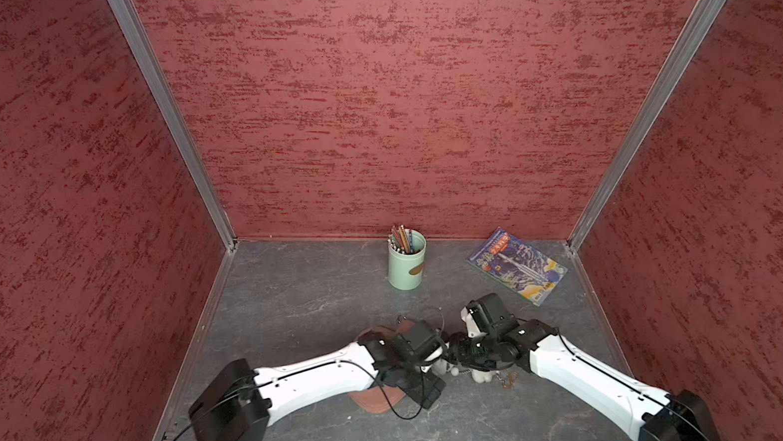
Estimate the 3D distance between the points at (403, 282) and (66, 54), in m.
0.871
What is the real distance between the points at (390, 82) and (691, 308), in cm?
85.6
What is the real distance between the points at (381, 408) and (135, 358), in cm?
56.4
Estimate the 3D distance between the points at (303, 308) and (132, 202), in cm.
48.6
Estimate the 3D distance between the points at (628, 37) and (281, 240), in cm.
108.5
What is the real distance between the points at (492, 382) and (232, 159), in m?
0.935
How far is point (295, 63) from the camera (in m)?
0.832
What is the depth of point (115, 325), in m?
0.746
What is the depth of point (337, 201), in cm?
115.2
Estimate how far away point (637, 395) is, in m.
0.466
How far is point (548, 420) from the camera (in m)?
0.862
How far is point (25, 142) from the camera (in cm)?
55.7
